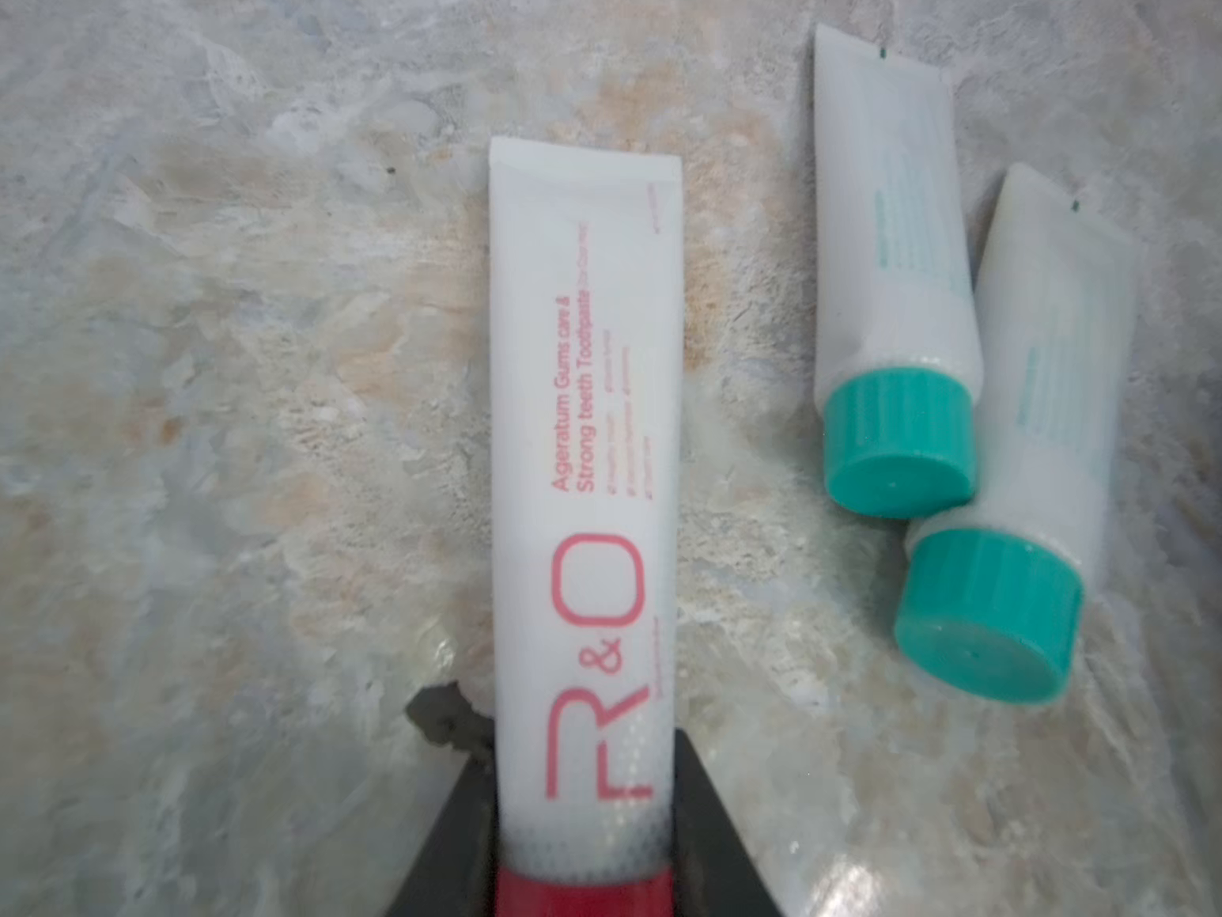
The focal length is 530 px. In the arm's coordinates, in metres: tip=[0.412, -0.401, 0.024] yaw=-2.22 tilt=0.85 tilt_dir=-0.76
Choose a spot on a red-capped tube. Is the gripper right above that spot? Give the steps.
Red-capped tube: at (583, 462)
Spot straight below the gripper: (588, 744)
Error right in the image: about -0.004 m
Error up in the image: about 0.041 m
Image right, in the arm's axes = (cos(yaw), sin(yaw)) = (cos(-2.22), sin(-2.22)) = (-0.605, -0.797)
Image up, in the arm's axes = (-sin(yaw), cos(yaw)) = (0.797, -0.605)
Move = error right * image right + error up * image up = -0.004 * (-0.605, -0.797) + 0.041 * (0.797, -0.605) = (0.035, -0.022) m
Target = tip + move = (0.412, -0.401) + (0.035, -0.022) = (0.447, -0.423) m
Distance to move = sqrt(0.035^2 + (-0.022)^2) = 0.041 m
Lined up (within 0.02 m)? 0.041 >= 0.02, so no
